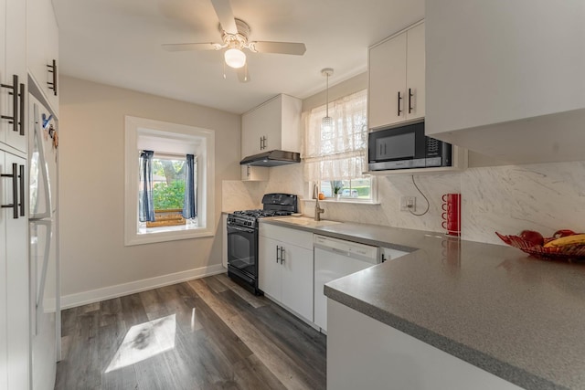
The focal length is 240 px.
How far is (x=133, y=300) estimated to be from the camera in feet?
8.99

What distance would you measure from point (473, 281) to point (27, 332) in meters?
1.69

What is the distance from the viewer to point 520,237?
1310mm

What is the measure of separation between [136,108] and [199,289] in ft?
7.65

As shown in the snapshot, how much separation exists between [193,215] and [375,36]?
11.3ft

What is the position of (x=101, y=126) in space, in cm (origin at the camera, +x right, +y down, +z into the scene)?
(-213, -77, 272)

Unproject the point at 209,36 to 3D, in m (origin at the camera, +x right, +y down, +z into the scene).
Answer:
(-0.64, -1.24, 1.89)

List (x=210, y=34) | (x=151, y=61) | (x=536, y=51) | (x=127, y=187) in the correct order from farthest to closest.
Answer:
1. (x=127, y=187)
2. (x=151, y=61)
3. (x=210, y=34)
4. (x=536, y=51)

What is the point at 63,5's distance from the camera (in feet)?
5.23

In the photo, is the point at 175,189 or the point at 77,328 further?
the point at 175,189

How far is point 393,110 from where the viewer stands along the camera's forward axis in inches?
74.9

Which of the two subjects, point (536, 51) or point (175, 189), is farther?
point (175, 189)

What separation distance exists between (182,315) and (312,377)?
4.73 feet

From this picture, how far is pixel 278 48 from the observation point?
1691 millimetres

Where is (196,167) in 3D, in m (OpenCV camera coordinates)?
(-1.58, -0.45, 3.99)

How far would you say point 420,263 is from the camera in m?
1.08

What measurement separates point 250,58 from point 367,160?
55.1 inches

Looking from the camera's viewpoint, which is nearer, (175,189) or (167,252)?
(167,252)

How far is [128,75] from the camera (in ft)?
8.31

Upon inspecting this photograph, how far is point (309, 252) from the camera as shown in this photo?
2.16 metres

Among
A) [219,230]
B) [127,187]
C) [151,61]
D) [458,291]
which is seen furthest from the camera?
[219,230]

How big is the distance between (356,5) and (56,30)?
6.71 ft

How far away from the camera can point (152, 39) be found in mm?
1943
